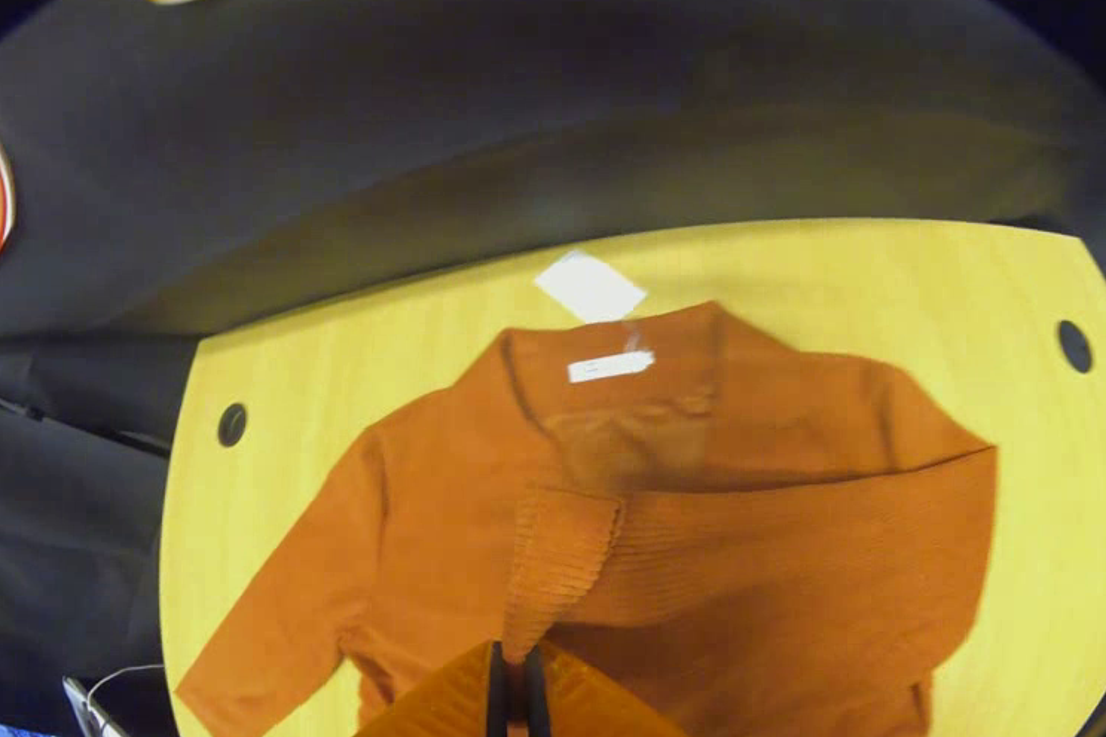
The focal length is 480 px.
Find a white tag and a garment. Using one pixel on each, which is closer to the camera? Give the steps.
White tag: at (623, 363), depth: about 33.8 cm
Garment: at (709, 516), depth: about 25.2 cm
Comparison: 25.2 < 33.8
Answer: garment
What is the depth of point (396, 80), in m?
0.170
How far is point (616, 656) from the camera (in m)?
0.239
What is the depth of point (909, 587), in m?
0.200
